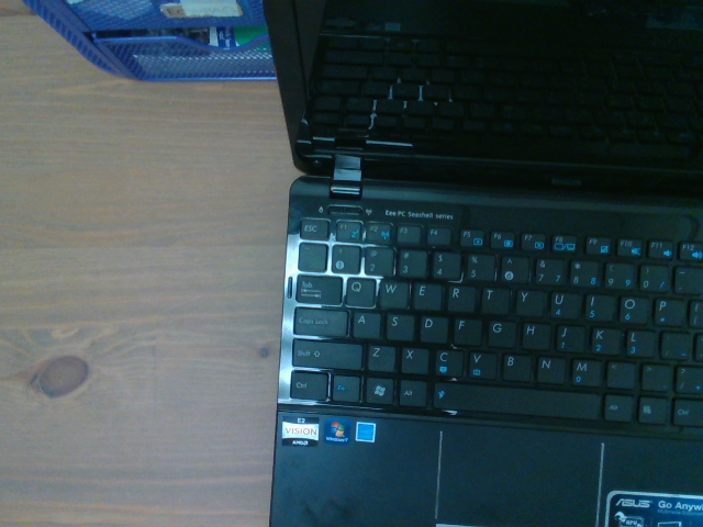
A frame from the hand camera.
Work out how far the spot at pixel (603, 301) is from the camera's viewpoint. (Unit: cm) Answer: 26.5 cm
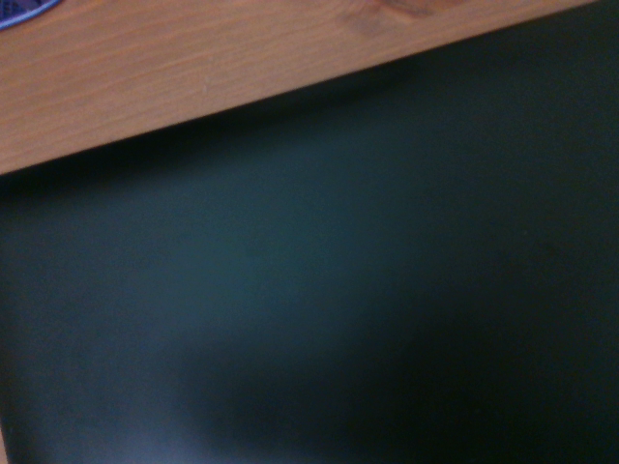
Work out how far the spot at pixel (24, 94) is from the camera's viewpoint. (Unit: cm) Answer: 23.0 cm
